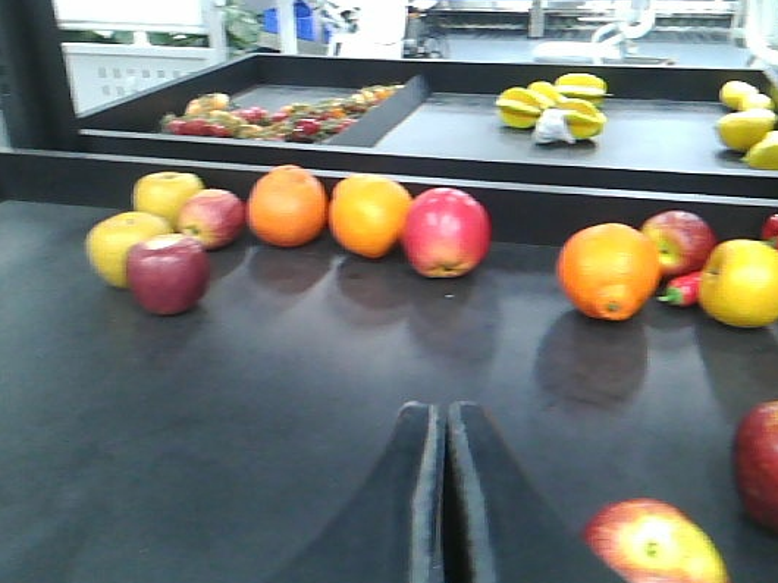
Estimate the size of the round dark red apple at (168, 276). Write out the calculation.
Actual span ≈ 8.1 cm
Opposite edges: (168, 234), (168, 314)
Span in pixels = 314 - 234 = 80 px
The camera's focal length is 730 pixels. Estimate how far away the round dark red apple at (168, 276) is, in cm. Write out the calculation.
Depth = focal length × actual span / span in pixels = 730 × 8.1 / 80 = 73.9 cm
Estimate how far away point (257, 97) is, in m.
1.680
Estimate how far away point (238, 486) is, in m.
0.506
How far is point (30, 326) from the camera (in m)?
0.715
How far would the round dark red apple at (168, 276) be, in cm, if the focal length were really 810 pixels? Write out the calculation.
Depth = focal length × actual span / span in pixels = 810 × 8.1 / 80 = 82.0 cm
